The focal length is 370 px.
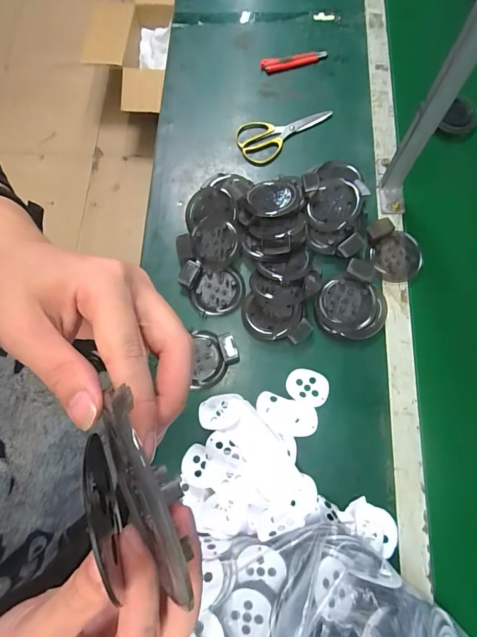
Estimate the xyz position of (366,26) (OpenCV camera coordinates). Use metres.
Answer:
(0.259, -0.590, 0.740)

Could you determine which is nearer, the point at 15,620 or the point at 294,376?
the point at 15,620

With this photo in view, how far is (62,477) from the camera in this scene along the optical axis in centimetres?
26.8

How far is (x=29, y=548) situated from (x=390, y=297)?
1.784 ft

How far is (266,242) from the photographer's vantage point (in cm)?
58.0

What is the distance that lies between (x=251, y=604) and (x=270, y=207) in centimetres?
53.9

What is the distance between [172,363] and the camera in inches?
6.54

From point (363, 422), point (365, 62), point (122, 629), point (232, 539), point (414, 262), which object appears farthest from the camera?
point (365, 62)

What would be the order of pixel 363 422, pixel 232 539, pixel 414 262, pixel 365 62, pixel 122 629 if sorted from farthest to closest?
pixel 365 62 > pixel 414 262 > pixel 363 422 > pixel 232 539 > pixel 122 629

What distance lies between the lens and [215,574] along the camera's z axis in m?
0.423

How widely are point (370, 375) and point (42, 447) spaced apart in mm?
439

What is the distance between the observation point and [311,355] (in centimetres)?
56.1

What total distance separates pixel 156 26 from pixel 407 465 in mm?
1755

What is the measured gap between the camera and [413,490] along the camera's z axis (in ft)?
1.635

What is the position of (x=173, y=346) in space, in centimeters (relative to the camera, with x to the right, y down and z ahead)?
(-3.0, 1.3, 16.8)

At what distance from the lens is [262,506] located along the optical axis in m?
0.474

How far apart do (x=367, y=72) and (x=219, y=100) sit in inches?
11.81

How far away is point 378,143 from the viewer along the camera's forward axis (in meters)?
0.666

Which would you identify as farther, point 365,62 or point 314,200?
point 365,62

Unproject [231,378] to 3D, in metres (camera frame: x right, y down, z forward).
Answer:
(-0.010, 0.091, 0.554)

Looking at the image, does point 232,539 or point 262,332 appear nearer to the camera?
point 232,539

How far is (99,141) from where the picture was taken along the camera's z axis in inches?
62.64

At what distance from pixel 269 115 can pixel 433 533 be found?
94.7 centimetres
